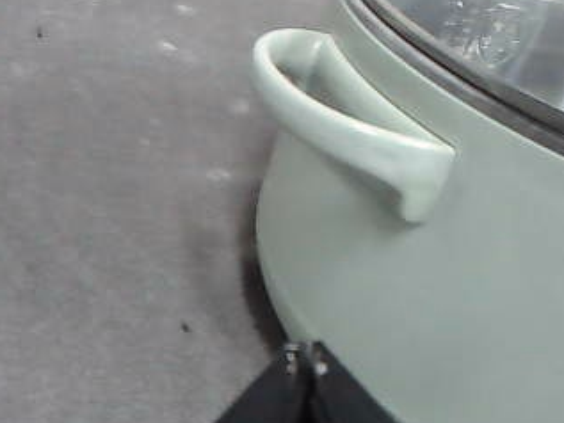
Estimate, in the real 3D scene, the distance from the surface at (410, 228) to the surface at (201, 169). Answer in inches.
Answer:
7.8 in
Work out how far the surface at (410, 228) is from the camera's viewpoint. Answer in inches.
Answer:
8.8 in
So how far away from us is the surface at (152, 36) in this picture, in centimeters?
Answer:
52.5 cm
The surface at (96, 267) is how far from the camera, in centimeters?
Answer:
32.6 cm
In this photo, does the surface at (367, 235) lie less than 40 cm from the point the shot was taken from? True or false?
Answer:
true
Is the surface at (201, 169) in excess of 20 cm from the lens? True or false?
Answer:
true
